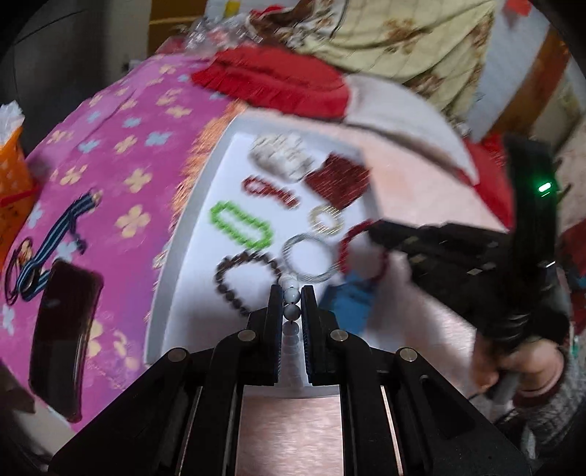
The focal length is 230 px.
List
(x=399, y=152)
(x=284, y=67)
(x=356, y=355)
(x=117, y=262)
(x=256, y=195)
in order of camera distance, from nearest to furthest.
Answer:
(x=356, y=355)
(x=117, y=262)
(x=256, y=195)
(x=284, y=67)
(x=399, y=152)

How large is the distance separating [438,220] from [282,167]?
30.5 cm

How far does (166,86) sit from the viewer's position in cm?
36.5

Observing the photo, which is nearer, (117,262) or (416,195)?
(117,262)

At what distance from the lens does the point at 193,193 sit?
0.205m

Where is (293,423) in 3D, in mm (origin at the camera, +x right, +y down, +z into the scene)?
(3, 154, 143)

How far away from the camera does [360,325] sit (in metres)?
0.157

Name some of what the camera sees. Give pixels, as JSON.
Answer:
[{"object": "white bead bracelet", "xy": [291, 311]}]

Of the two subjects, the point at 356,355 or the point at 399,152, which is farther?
the point at 399,152

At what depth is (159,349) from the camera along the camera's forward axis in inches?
5.68

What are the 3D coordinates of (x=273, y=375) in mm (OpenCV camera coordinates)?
(-5, 44, 63)

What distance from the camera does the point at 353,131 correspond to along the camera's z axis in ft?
1.415

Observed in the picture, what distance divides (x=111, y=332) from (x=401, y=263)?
333 millimetres

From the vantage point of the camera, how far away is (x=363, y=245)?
0.254 metres

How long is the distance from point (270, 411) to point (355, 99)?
588 mm

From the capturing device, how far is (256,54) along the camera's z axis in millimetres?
369

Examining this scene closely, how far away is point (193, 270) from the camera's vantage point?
19.2cm

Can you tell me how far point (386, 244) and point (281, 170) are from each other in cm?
15.8
